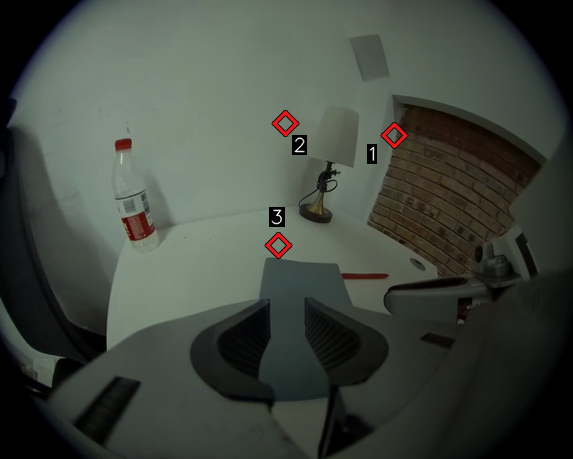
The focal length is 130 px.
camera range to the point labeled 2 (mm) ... 379
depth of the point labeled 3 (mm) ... 333
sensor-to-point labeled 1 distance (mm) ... 576
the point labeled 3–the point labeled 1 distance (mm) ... 907
